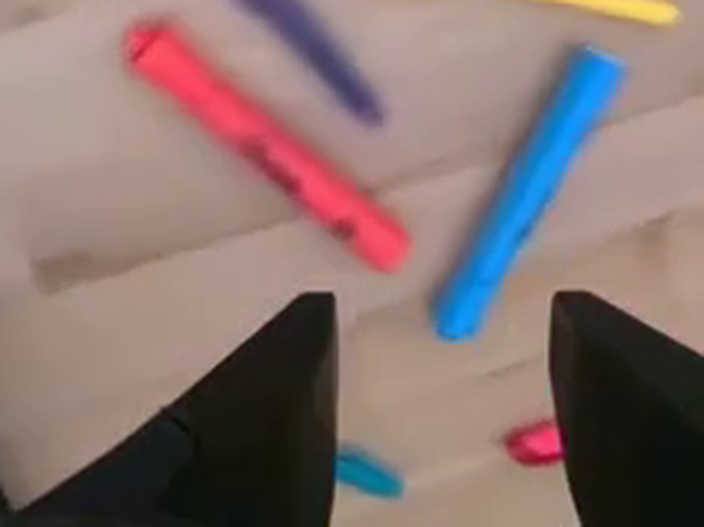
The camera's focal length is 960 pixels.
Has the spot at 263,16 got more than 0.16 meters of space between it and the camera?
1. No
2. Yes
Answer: 2
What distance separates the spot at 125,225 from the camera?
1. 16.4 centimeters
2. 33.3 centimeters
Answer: 2
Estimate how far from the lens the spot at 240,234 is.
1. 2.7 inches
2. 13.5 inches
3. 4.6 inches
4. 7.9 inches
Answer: 2
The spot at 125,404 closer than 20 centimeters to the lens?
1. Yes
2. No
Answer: 2
